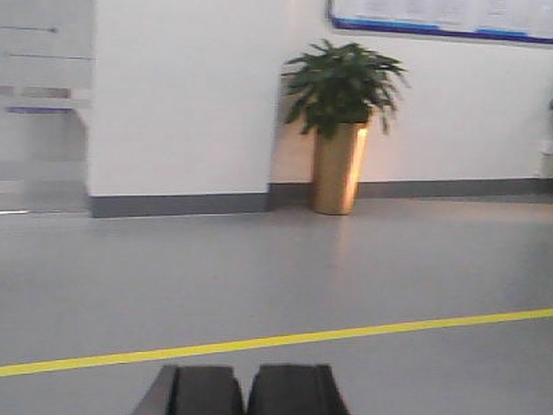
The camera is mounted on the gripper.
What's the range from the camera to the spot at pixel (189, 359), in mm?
1984 mm.
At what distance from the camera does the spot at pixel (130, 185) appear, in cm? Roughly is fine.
332 cm.
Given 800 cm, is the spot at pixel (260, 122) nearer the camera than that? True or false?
True.
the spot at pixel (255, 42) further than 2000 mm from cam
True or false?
True.
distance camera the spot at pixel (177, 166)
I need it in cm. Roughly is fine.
340 cm.
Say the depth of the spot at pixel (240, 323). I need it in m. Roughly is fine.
2.27 m.
